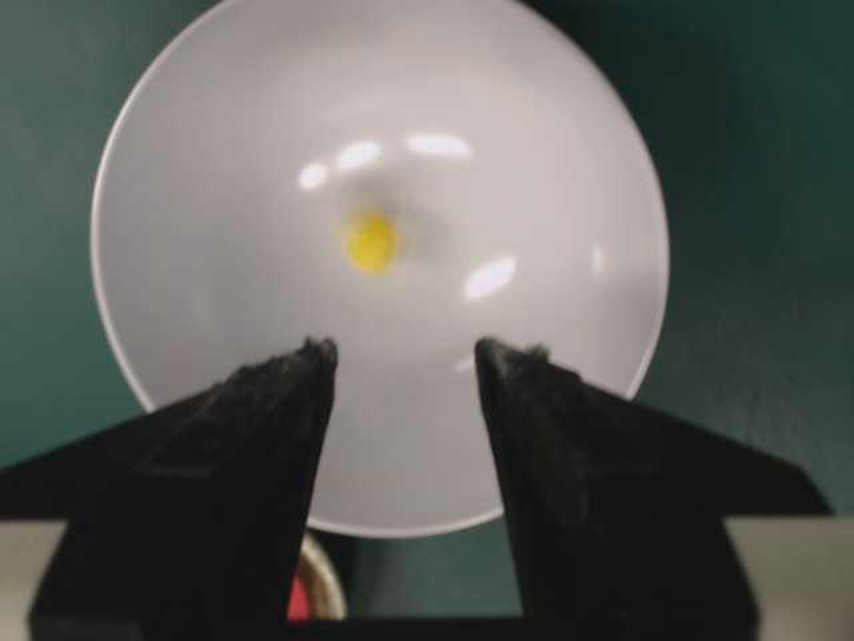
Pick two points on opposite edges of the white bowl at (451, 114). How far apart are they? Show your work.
Actual size ≈ 16.7 cm
Opposite edges: (94, 268), (667, 268)
Apparent size = 667 − 94 = 573 px
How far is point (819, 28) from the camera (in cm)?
28.4
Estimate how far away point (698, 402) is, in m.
0.32
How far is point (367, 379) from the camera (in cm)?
30.4
